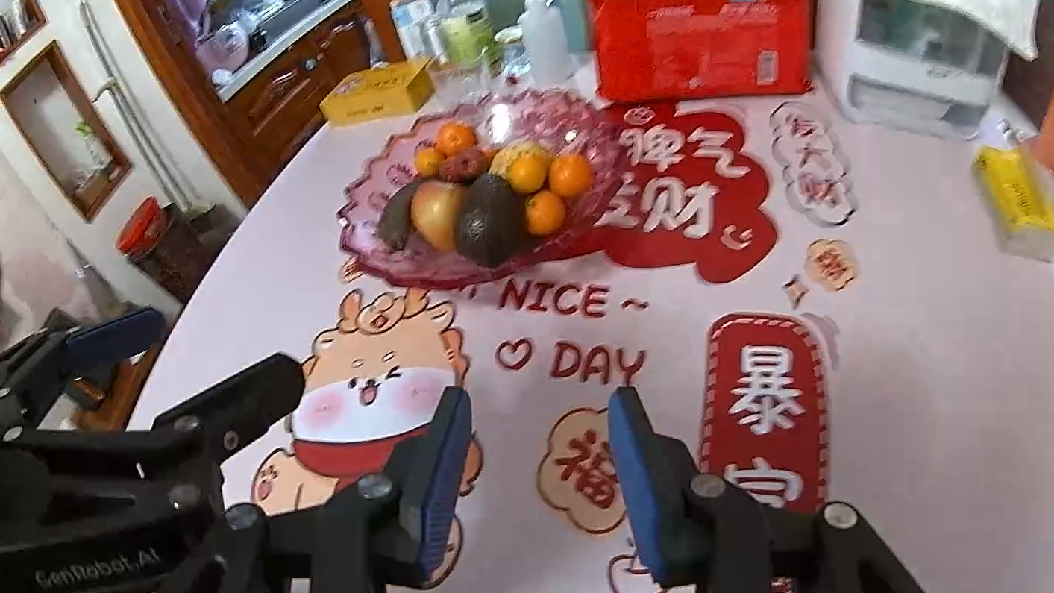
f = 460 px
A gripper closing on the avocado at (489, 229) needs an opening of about six centimetres.
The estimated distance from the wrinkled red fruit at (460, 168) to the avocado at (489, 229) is nine centimetres.
